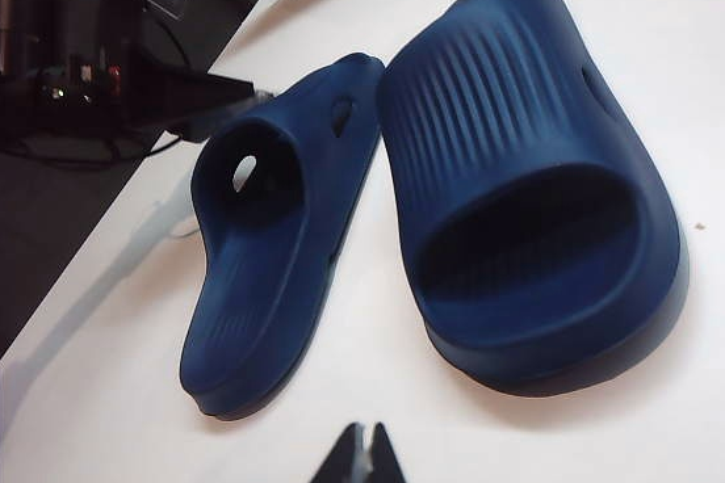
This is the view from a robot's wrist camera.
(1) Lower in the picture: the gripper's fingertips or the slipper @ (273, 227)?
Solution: the gripper's fingertips
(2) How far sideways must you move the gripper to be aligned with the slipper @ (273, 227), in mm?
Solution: left by 92
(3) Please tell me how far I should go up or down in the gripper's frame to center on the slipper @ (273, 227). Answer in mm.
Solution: down by 135
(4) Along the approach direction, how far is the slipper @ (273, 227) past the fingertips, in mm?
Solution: 254
